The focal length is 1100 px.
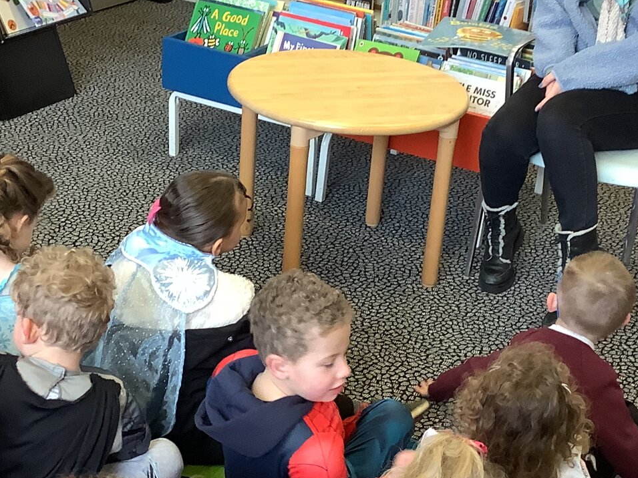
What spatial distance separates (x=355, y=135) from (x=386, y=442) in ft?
3.55

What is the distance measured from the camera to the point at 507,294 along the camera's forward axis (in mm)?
3377

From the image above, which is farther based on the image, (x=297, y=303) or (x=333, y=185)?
(x=333, y=185)

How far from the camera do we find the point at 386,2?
17.5ft

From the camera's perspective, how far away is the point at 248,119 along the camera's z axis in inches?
135

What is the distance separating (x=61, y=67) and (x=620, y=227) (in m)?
2.34

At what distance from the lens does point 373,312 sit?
3212 millimetres

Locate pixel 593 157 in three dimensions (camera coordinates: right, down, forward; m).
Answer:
(0.78, -0.23, 3.15)

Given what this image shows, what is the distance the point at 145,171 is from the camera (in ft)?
13.1

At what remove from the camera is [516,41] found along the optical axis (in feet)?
13.0

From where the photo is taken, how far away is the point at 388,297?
3.30 metres

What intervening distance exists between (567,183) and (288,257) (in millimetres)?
847

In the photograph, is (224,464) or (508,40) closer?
(224,464)

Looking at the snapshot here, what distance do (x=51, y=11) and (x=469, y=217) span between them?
6.42 feet

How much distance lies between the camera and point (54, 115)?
4.45m

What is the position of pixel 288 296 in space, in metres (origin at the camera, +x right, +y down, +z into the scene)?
(-0.06, 0.11, 2.07)

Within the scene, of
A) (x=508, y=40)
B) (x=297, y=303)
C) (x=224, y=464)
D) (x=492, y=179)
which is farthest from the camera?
(x=508, y=40)

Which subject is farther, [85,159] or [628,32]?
[85,159]

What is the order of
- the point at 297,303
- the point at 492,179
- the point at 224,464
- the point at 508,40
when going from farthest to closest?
the point at 508,40
the point at 492,179
the point at 224,464
the point at 297,303

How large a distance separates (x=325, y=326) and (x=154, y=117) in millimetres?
2627

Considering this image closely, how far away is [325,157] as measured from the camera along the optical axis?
3.83m

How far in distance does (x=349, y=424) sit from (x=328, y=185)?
1.64 metres

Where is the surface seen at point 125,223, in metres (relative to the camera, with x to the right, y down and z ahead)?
(-0.62, -0.05, 3.58)
